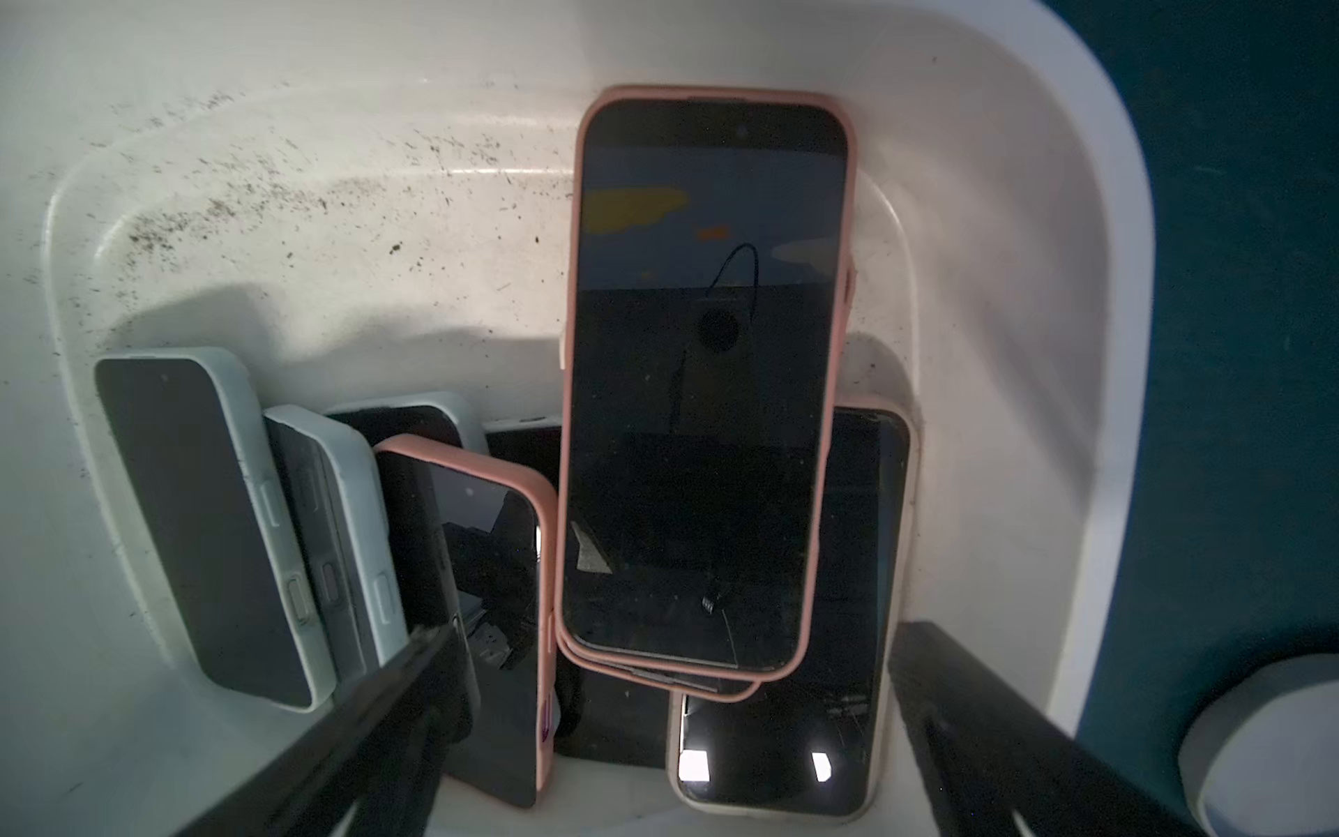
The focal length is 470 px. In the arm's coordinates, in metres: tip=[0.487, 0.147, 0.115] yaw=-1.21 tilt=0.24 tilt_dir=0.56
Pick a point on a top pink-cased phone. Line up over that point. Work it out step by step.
Top pink-cased phone: pixel (703, 377)
Spot straight below the gripper: (694, 538)
Error right in the image ≈ 0.002 m
Error up in the image ≈ 0.046 m
Image right, in the arm's axes = (cos(yaw), sin(yaw)) = (cos(-1.21), sin(-1.21)) = (0.353, -0.936)
Image up, in the arm's axes = (-sin(yaw), cos(yaw)) = (0.936, 0.353)
Move = error right · image right + error up · image up = 0.002 · (0.353, -0.936) + 0.046 · (0.936, 0.353) = (0.044, 0.014) m
Target = tip + move = (0.487, 0.147) + (0.044, 0.014) = (0.531, 0.161) m
Distance to move = √(0.044² + 0.014²) = 0.046 m
Lined up already (within 0.02 m)? 0.046 ≥ 0.02, so no
